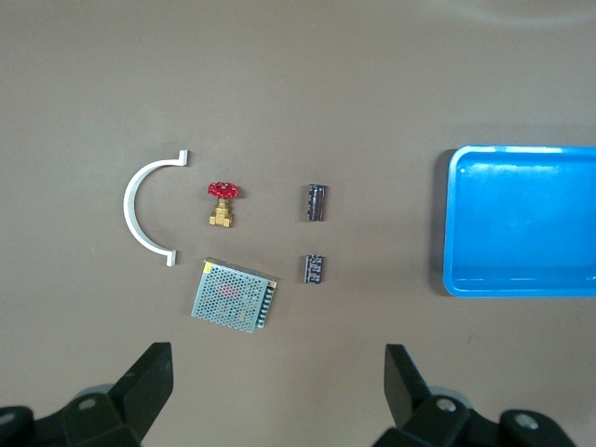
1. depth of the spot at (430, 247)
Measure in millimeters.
653 millimeters
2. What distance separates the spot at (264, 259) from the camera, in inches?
25.4 inches
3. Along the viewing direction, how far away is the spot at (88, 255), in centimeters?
63.4 centimeters
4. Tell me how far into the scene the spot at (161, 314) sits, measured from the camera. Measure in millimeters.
650 millimeters
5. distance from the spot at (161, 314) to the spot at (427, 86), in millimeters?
621 millimeters
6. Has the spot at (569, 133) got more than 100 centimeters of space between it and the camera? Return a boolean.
False
